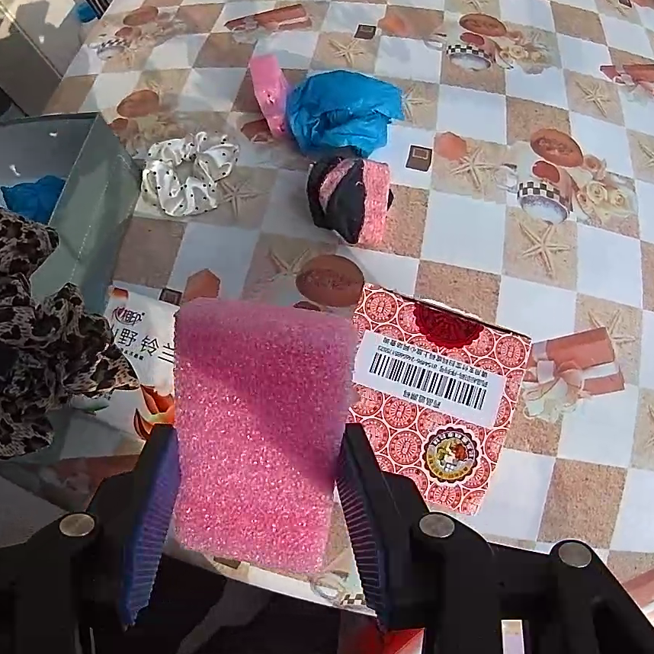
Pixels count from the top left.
Judging by true size rather than image size, which is smaller: the sponge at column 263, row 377 or the blue cloth at column 339, row 109?
=> the sponge
Is the sponge farther from the camera than the red carton at column 437, row 377? Answer farther if so, closer if not.
=> closer
Moving the sponge toward the red carton at column 437, row 377: is that a move to the left or to the right in this view?
=> right
The blue cloth at column 339, row 109 remains still. In the picture, must the sponge travel down or up to get to it?
=> up
hey, quick one: if someone slid the red carton at column 437, row 377 over to the blue cloth at column 339, row 109, would it be getting closer to the camera or farther from it?
=> farther
